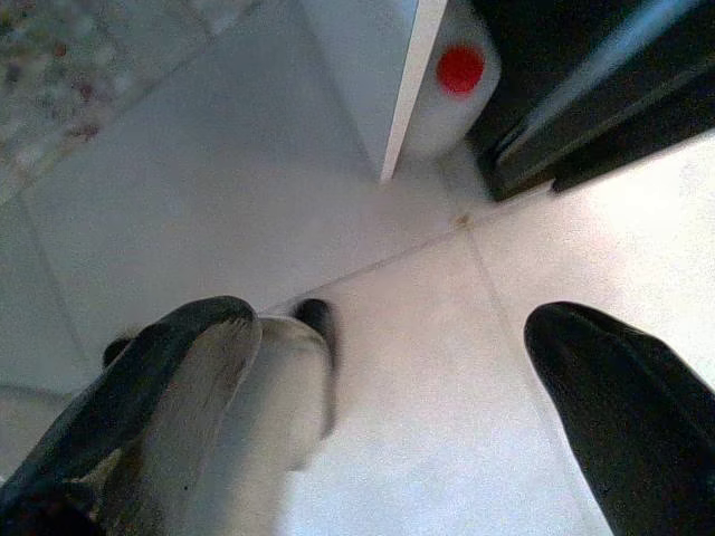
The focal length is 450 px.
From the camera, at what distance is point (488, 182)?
609mm

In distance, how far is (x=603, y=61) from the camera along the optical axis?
1.052 feet

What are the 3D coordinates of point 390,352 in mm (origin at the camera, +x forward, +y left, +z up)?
(633, -45, -125)

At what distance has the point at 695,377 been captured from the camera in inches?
2.64

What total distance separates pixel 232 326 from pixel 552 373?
6.8 centimetres

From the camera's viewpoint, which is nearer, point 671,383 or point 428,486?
point 671,383

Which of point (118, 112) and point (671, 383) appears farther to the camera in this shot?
point (118, 112)

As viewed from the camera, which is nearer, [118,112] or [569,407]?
[569,407]

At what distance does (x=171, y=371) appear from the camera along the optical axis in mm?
67

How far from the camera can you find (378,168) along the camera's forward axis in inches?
23.14

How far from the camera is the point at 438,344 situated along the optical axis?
63.4 centimetres

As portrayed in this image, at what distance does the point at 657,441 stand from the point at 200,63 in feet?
2.365

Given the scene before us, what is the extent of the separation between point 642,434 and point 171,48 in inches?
29.42

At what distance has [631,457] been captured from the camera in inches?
2.78

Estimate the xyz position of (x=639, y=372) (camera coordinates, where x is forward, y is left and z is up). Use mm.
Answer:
(69, -43, -17)

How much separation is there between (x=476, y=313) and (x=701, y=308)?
325mm

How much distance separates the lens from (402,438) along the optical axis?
63.1 cm

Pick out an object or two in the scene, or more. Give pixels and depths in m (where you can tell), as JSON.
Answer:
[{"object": "white fridge door", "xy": [369, 66]}, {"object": "red cap", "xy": [457, 73], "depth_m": 0.395}]
